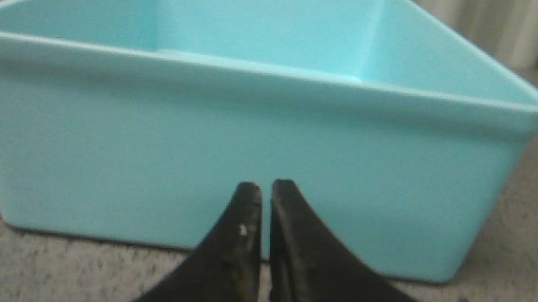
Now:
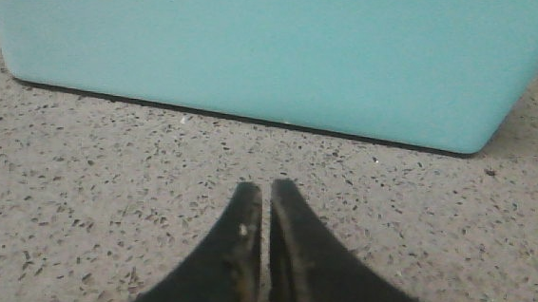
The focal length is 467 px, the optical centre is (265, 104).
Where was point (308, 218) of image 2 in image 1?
on the gripper
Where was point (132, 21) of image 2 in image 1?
[122, 172]
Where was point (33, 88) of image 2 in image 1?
[25, 235]
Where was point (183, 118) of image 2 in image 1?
[168, 257]
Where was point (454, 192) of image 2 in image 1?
out of view
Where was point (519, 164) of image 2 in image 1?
[490, 291]
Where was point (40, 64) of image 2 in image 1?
[33, 212]
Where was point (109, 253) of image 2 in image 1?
out of view
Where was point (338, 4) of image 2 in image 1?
[305, 153]
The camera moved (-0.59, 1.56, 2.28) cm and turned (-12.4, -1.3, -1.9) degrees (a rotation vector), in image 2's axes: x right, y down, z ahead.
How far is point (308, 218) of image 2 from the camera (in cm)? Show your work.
Same point in image 1: it moves with the camera, so can't triangulate
Depth by eye ≈ 9.4 cm
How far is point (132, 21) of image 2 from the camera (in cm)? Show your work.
Same point in image 1: (122, 172)
Lens distortion: small
Without the rotation = (122, 172) rotated by (12.4, 1.3, 1.9) degrees = (134, 66)
Disparity in y = 66 - 21 = 45 px
Pixels from centre = 66 - 104 = -38 px
Depth = (focal length · move down - pixels from centre · move ahead) / disparity = (467 · 1.56 - (-38) · 2.28) / 45 = (728.52 - (-86.64)) / 45 = 815.16 / 45 = 18.1 cm
